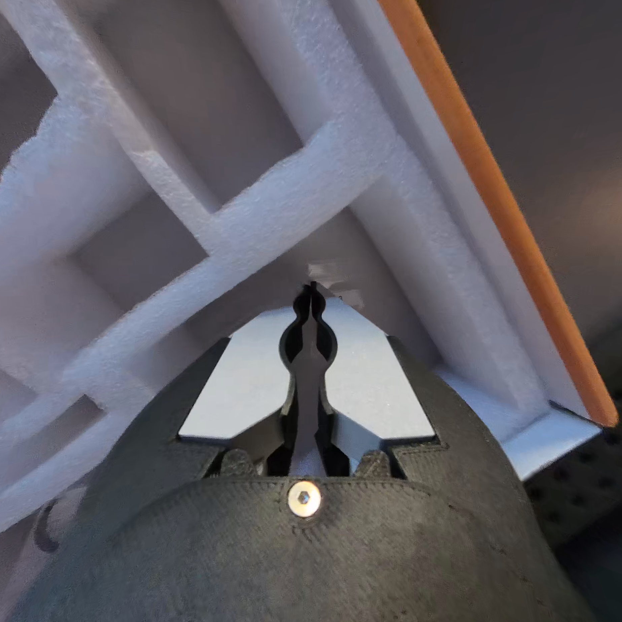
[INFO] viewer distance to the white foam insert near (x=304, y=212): 10 cm.
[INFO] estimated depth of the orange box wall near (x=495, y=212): 9 cm.
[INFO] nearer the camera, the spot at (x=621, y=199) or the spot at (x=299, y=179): The spot at (x=299, y=179).
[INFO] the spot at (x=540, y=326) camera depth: 10 cm.
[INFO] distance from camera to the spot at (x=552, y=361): 11 cm.
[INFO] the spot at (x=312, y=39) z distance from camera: 8 cm.
